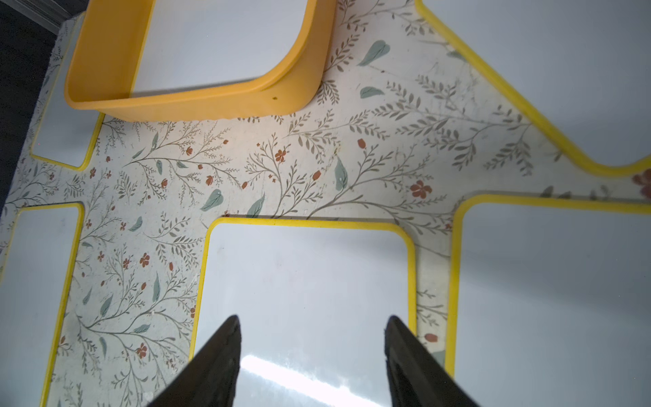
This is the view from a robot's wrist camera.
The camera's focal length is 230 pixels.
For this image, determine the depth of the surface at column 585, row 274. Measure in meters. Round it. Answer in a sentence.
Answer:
The distance from the camera to the surface at column 585, row 274 is 0.14 m.
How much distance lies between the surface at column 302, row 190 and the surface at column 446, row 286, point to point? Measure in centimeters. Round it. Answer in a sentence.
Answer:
The segment joining the surface at column 302, row 190 and the surface at column 446, row 286 has a length of 14 cm.
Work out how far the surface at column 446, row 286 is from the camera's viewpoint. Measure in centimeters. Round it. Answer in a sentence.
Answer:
The distance from the camera to the surface at column 446, row 286 is 17 cm.
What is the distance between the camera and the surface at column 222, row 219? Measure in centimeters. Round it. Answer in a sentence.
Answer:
Measured from the camera, the surface at column 222, row 219 is 25 cm away.
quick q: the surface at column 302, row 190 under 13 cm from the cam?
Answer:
no
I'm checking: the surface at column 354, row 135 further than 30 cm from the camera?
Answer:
no
